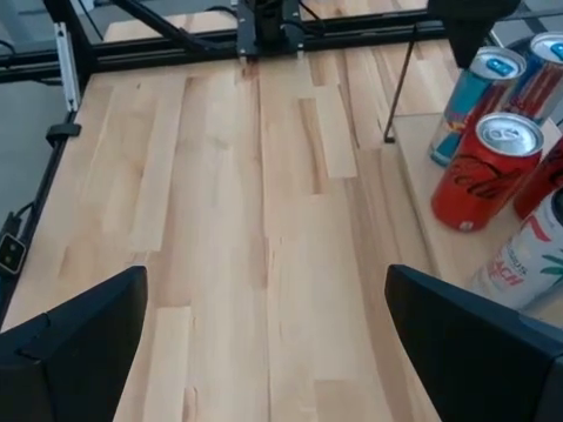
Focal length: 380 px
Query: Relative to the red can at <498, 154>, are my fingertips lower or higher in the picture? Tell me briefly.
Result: The fingertips are lower in the picture.
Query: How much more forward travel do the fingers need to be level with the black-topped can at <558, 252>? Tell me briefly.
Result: That'd be 0.136 meters.
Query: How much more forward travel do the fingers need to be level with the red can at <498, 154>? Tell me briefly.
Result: That'd be 0.229 meters.
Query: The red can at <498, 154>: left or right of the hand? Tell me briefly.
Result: Right, that's it.
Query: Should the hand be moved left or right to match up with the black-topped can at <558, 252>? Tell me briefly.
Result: I'm going with right.
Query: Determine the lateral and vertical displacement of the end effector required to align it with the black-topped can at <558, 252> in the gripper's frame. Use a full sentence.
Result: The gripper should go 0.210 meters to the right and 0.059 meters down.
